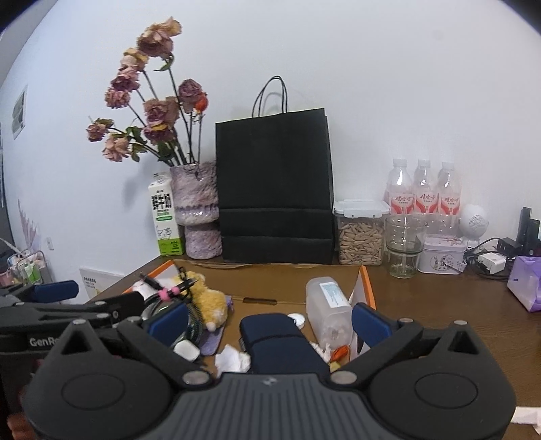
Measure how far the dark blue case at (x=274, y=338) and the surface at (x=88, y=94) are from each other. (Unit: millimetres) 1166 mm
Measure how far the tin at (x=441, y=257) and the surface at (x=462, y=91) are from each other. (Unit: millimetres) 424 mm
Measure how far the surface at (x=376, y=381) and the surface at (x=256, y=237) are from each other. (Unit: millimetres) 514 mm
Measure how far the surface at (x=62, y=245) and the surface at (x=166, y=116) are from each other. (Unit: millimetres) 1195 mm
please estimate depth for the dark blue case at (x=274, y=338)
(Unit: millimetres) 254 mm
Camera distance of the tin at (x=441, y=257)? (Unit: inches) 16.9 in
